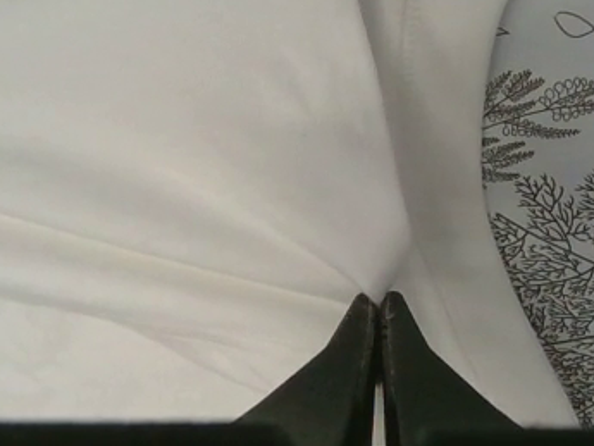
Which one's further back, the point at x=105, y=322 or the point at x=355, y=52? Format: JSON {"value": "point at x=105, y=322"}
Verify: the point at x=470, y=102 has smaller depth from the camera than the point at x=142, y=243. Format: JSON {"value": true}
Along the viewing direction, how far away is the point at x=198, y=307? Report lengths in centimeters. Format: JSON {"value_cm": 23.5}
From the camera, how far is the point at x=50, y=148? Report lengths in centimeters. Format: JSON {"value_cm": 22.1}
